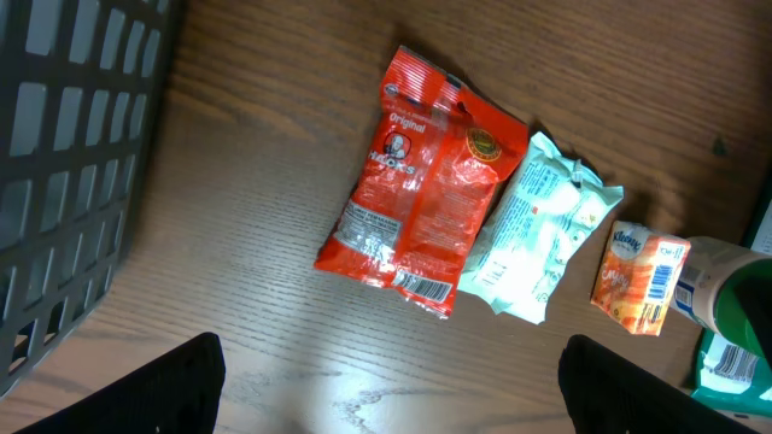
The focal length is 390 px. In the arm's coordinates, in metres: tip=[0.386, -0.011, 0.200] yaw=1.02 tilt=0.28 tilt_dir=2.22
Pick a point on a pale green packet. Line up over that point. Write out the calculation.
Pale green packet: pixel (556, 205)
Going straight down, the gripper lands at: (360, 216)
Gap right in the image: about 0.142 m
Gap up in the image: about 0.006 m
Image right, in the arm's axes = (cos(yaw), sin(yaw)) = (cos(1.02), sin(1.02)) = (0.523, 0.852)
Image up, in the arm's axes = (-sin(yaw), cos(yaw)) = (-0.852, 0.523)
Move = gap right * image right + gap up * image up = 0.142 * (0.523, 0.852) + 0.006 * (-0.852, 0.523) = (0.069, 0.124) m
Goal = tip + move = (0.386, -0.011) + (0.069, 0.124) = (0.455, 0.113) m
Distance to move = sqrt(0.069^2 + 0.124^2) = 0.142 m
Lined up already (within 0.02 m)? 0.142 >= 0.02, so no
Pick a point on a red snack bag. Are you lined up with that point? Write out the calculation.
Red snack bag: pixel (449, 146)
Going straight down, the gripper lands at: (360, 216)
Gap right in the image: about 0.059 m
Gap up in the image: about 0.048 m
Image right, in the arm's axes = (cos(yaw), sin(yaw)) = (cos(1.02), sin(1.02)) = (0.523, 0.852)
Image up, in the arm's axes = (-sin(yaw), cos(yaw)) = (-0.852, 0.523)
Move = gap right * image right + gap up * image up = 0.059 * (0.523, 0.852) + 0.048 * (-0.852, 0.523) = (-0.010, 0.075) m
Goal = tip + move = (0.386, -0.011) + (-0.010, 0.075) = (0.376, 0.064) m
Distance to move = sqrt((-0.010)^2 + 0.075^2) = 0.076 m
Lined up (within 0.02 m)? 0.076 >= 0.02, so no
